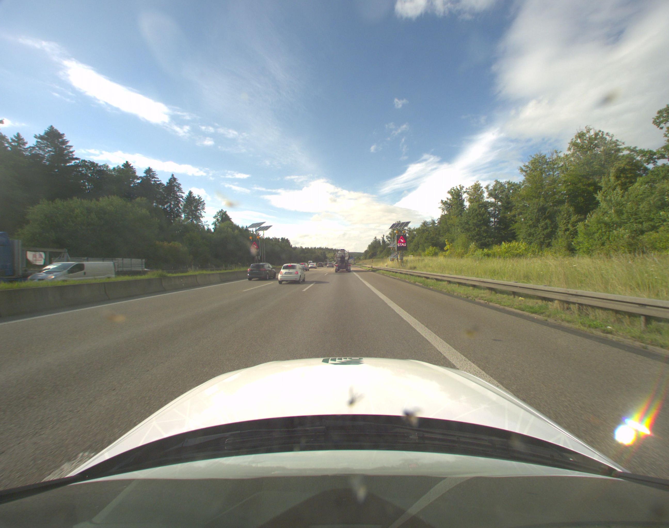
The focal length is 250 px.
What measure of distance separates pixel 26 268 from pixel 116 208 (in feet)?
79.3

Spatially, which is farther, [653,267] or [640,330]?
[653,267]

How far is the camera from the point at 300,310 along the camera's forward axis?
7930mm

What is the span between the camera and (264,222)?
3397 centimetres

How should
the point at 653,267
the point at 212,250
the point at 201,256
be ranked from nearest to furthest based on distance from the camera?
the point at 653,267 → the point at 201,256 → the point at 212,250

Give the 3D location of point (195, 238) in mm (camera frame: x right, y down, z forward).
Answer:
(-35375, -5801, 61775)

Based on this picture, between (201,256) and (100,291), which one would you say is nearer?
(100,291)

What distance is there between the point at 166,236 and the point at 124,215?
134 ft

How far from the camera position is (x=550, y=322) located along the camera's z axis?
19.9 feet

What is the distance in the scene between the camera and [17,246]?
17.3 meters

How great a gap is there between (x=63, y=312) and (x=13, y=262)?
15570mm

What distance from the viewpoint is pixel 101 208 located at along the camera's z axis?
115ft

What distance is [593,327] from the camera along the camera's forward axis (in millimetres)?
5241

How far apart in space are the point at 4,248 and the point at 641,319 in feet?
100

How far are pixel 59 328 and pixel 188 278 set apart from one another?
11.8 metres

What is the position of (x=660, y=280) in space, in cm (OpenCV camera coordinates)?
(970, 53, 755)

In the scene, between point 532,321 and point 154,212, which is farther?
point 154,212

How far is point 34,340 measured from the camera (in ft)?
17.1

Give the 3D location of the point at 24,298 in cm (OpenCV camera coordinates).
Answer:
(-1050, 120, 836)

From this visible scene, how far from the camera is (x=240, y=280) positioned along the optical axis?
22933mm

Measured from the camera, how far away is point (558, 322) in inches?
237

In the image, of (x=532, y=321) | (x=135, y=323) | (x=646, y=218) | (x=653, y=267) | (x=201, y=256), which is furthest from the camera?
(x=201, y=256)

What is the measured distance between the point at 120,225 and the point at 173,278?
28.6m
